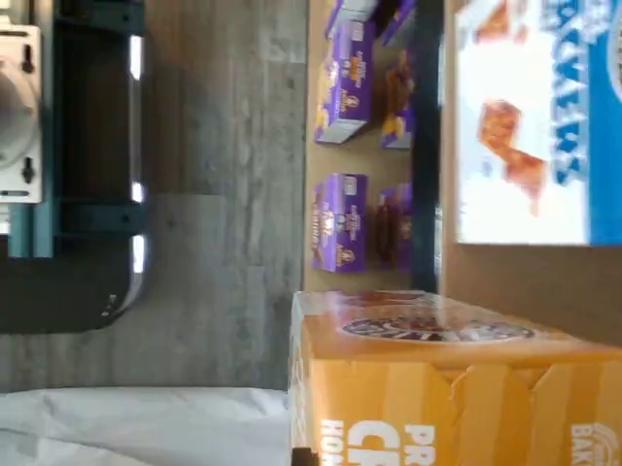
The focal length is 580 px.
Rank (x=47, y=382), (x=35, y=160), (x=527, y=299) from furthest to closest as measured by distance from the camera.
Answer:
(x=47, y=382) → (x=35, y=160) → (x=527, y=299)

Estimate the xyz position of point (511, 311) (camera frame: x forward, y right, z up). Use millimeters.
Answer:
(373, 122, -43)

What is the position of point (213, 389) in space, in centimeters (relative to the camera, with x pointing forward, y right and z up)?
(103.0, -18.6, -25.6)

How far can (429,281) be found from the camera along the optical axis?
1.290 feet

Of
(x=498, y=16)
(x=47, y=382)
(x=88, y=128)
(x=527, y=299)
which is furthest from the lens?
(x=47, y=382)

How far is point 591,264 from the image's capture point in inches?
15.00

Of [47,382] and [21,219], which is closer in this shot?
[21,219]

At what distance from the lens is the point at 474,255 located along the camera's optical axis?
0.369 metres

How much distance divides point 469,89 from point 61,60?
52.0cm

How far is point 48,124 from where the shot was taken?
641 millimetres

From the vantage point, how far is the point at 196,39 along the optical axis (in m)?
1.058

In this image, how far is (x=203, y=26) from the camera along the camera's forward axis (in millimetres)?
1060

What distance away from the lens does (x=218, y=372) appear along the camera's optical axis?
1055 millimetres

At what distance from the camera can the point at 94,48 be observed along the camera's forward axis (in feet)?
2.323

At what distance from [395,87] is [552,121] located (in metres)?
0.727

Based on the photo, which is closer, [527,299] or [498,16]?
[498,16]

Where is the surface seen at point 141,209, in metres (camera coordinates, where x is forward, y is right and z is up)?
(0.697, -0.211, 0.041)

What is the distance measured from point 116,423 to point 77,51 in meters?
0.609

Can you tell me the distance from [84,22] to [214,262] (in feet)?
1.596

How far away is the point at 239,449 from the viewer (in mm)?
1008

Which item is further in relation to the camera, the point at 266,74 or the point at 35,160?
the point at 266,74

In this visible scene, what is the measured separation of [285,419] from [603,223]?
32.98 inches

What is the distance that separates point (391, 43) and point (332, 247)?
0.407 metres
